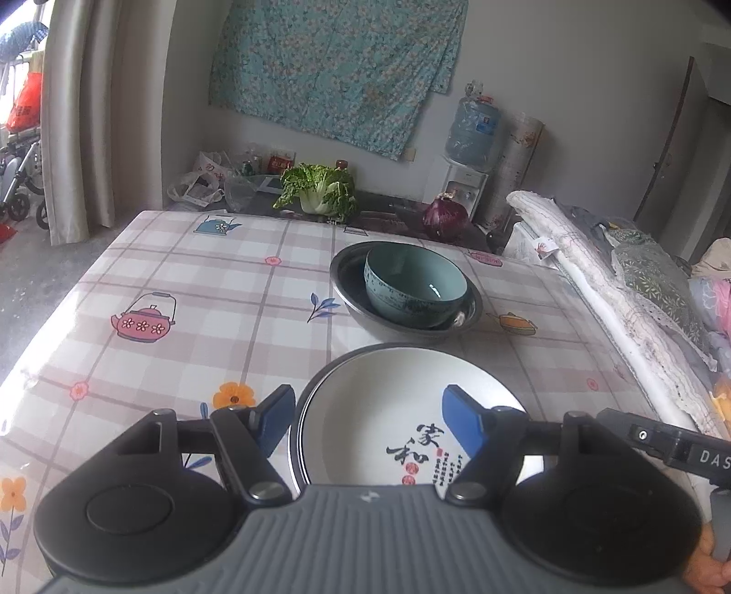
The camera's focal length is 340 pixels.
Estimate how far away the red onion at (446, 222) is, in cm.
69.6
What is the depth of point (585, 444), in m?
0.07
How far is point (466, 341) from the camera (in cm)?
37.9
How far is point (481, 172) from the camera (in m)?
1.80
